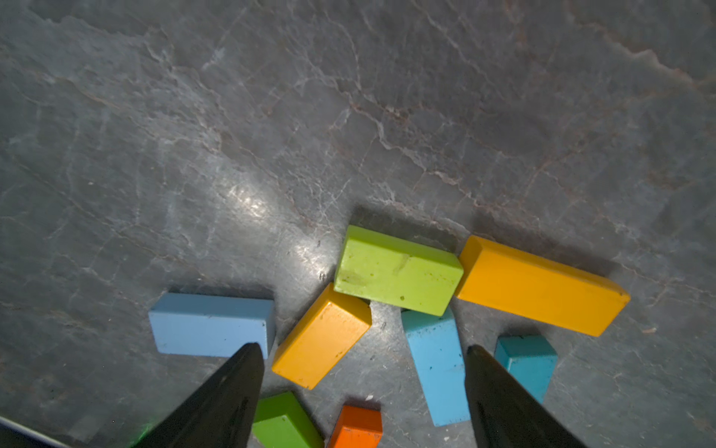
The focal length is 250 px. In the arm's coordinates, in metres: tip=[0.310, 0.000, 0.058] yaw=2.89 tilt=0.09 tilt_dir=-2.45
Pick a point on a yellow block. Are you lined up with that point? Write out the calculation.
Yellow block: pixel (515, 282)
Spot straight below the gripper: (357, 296)
Offset right in the picture ≈ 0.080 m
Offset up in the picture ≈ 0.005 m
Picture right, in the arm's axes = (cos(yaw), sin(yaw)) = (cos(2.89), sin(2.89)) = (-0.969, 0.249)
Picture up, in the arm's axes = (-sin(yaw), cos(yaw)) = (-0.249, -0.969)
Move = offset right × picture right + offset up × picture up = 0.080 × (-0.969, 0.249) + 0.005 × (-0.249, -0.969) = (-0.079, 0.015) m
Target = tip + move = (0.310, 0.000) + (-0.079, 0.015) = (0.231, 0.015) m
Length of the move = √((-0.079)² + 0.015²) = 0.080 m
Lined up (within 0.02 m)? 0.080 ≥ 0.02, so no
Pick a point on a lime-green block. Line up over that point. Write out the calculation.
Lime-green block: pixel (393, 271)
Spot straight below the gripper: (357, 296)
Offset right in the picture ≈ 0.018 m
Offset up in the picture ≈ 0.013 m
Picture right, in the arm's axes = (cos(yaw), sin(yaw)) = (cos(2.89), sin(2.89)) = (-0.969, 0.249)
Picture up, in the arm's axes = (-sin(yaw), cos(yaw)) = (-0.249, -0.969)
Move = offset right × picture right + offset up × picture up = 0.018 × (-0.969, 0.249) + 0.013 × (-0.249, -0.969) = (-0.021, -0.008) m
Target = tip + move = (0.310, 0.000) + (-0.021, -0.008) = (0.289, -0.008) m
Length of the move = √((-0.021)² + (-0.008)²) = 0.022 m
Lined up before moving (within 0.02 m)? 0.022 ≥ 0.02, so no
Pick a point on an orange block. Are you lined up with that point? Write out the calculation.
Orange block: pixel (359, 426)
Spot straight below the gripper: (357, 296)
Offset right in the picture ≈ -0.001 m
Offset up in the picture ≈ -0.106 m
Picture right, in the arm's axes = (cos(yaw), sin(yaw)) = (cos(2.89), sin(2.89)) = (-0.969, 0.249)
Picture up, in the arm's axes = (-sin(yaw), cos(yaw)) = (-0.249, -0.969)
Move = offset right × picture right + offset up × picture up = -0.001 × (-0.969, 0.249) + (-0.106) × (-0.249, -0.969) = (0.027, 0.102) m
Target = tip + move = (0.310, 0.000) + (0.027, 0.102) = (0.337, 0.102) m
Length of the move = √(0.027² + 0.102²) = 0.106 m
Lined up (within 0.02 m)? 0.106 ≥ 0.02, so no
